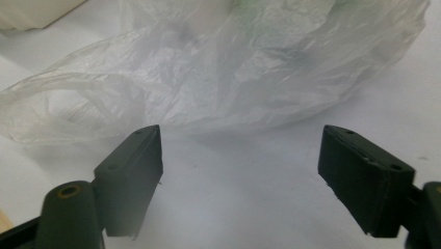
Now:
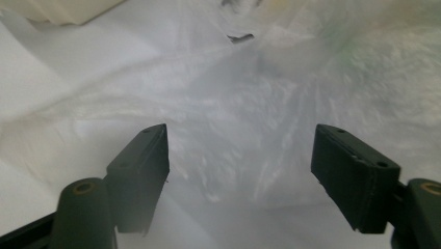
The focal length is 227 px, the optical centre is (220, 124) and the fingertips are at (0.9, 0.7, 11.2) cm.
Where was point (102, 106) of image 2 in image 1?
[67, 83]
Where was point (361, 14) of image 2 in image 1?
out of view
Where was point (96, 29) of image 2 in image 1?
[56, 30]
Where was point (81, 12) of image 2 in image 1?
[42, 18]
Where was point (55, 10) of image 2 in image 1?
[20, 19]
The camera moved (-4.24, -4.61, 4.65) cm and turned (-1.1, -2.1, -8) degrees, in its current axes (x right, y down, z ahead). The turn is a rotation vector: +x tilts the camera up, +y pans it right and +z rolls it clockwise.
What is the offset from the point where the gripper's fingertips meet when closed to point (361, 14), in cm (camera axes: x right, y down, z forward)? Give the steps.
Same point in image 1: out of view, so can't triangulate
Depth ≈ 20.1 cm
Right of the camera ≈ 12.7 cm
Down from the camera ≈ -9.9 cm
Offset = (right, down, depth) − fingertips = (12.7, -9.9, 20.1) − (0.9, 0.7, 11.2) = (11.8, -10.6, 8.9) cm
Would the fingertips close on that exact spot? no
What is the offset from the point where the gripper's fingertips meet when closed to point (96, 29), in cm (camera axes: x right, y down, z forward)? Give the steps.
Same point in image 1: (56, 30)
Lens distortion: small
With the camera's turn undone = (56, 30) rotated by (1.1, 2.1, 8) degrees = (82, 6)
Shift in y = 6 − 29 = -23 px
Pixels from centre = 6 − 124 = -118 px
Depth = (focal length × move down − pixels from centre × move ahead) ÷ shift = (227 × (-4.61) − (-118) × 4.65) ÷ (-23) = (-1046.47 − (-548.7)) ÷ (-23) = -497.77 ÷ (-23) = 21.6 cm
Right of the camera = (x − centre x) × depth ÷ focal length = (96 − 220) × 21.6 ÷ 227 = -11.8 cm
Down from the camera = (y − centre y) × depth ÷ focal length = (29 − 124) × 21.6 ÷ 227 = -9.0 cm
Offset = (right, down, depth) − fingertips = (-11.8, -9.0, 21.6) − (0.9, 0.7, 11.2) = (-12.7, -9.7, 10.4) cm
Would the fingertips close on that exact spot? no
